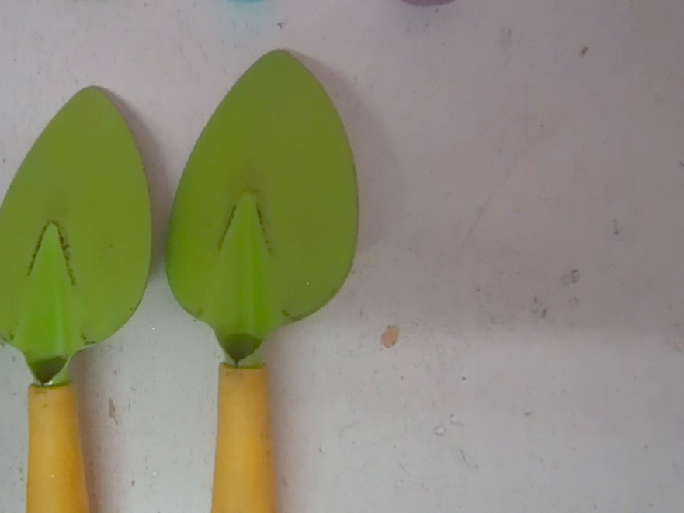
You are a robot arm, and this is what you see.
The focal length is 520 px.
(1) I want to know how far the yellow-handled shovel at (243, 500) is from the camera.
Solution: 16.8 centimeters
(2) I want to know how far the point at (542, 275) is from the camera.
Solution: 21.1 centimeters
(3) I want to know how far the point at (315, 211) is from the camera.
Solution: 17.9 centimeters
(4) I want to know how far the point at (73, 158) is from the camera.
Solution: 18.4 centimeters
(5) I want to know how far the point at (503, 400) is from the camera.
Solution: 20.6 centimeters
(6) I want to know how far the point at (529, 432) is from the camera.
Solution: 20.6 centimeters
